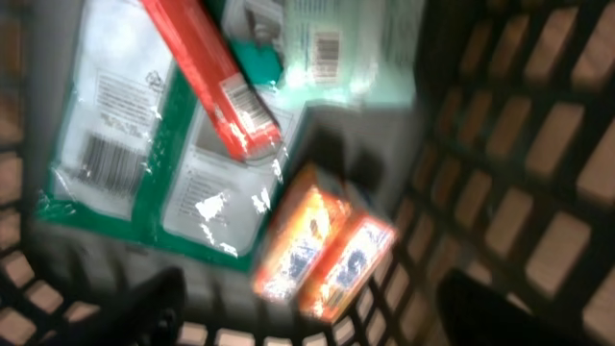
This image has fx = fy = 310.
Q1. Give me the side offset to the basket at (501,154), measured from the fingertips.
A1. Estimate: 9.0 centimetres to the right.

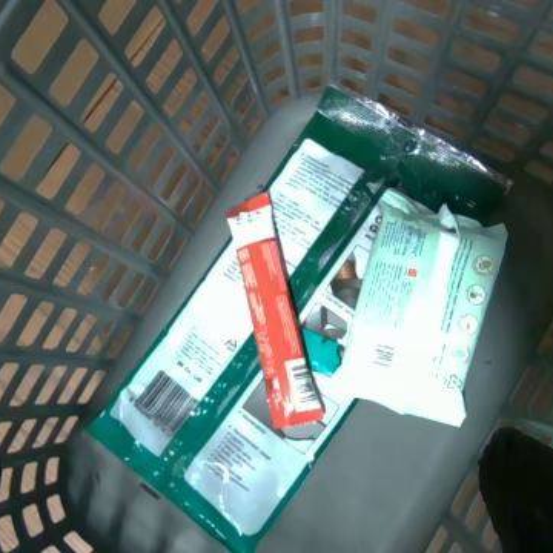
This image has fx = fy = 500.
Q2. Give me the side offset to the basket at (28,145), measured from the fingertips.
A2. Estimate: 8.3 centimetres to the left.

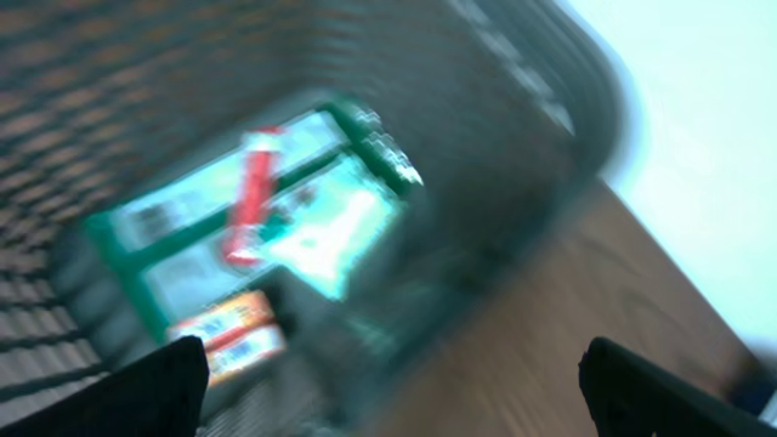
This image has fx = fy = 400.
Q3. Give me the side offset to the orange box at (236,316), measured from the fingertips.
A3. Estimate: 13.5 centimetres to the left.

